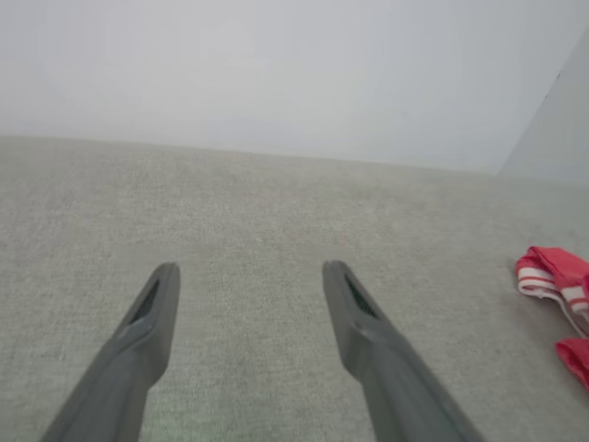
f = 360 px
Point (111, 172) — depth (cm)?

27.9 centimetres.

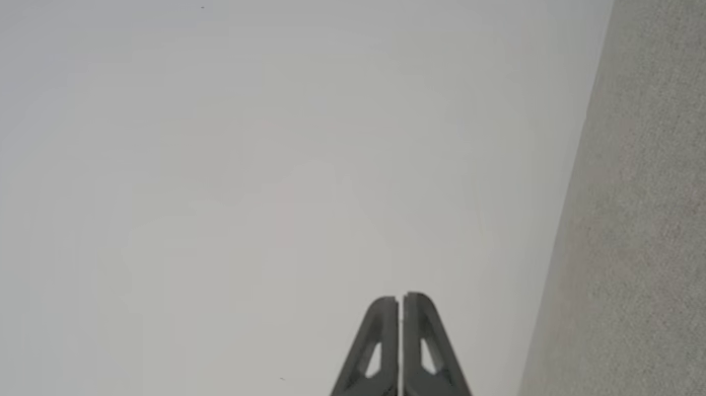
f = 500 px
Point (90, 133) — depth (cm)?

51.5 centimetres.

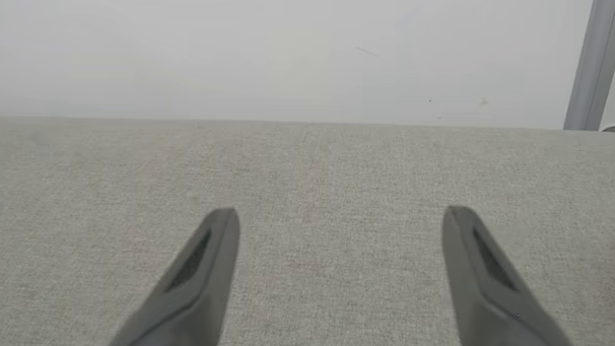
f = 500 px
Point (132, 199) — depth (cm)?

35.8 centimetres.

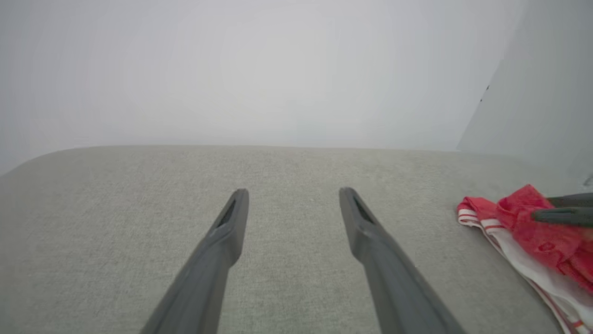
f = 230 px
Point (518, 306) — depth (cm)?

19.1 centimetres.

